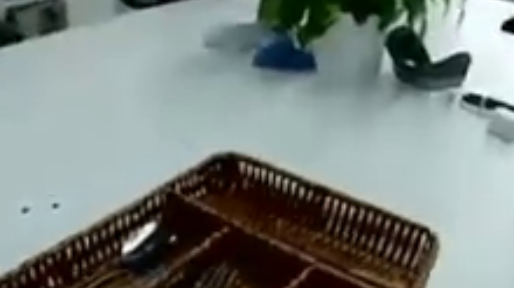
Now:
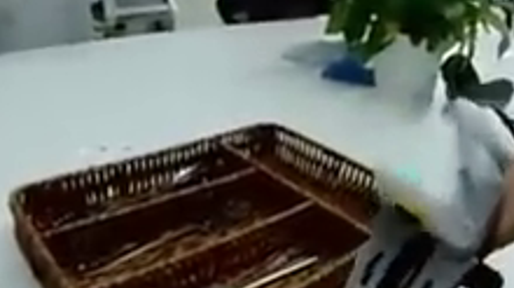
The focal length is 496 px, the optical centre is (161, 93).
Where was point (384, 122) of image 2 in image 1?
[341, 120]
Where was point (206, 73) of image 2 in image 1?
[124, 80]
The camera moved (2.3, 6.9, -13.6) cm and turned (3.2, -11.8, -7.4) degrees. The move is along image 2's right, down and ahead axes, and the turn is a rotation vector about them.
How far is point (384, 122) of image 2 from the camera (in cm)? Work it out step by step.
Same point in image 1: (341, 120)
Lens distortion: too large to triangulate
Depth ≈ 76.9 cm
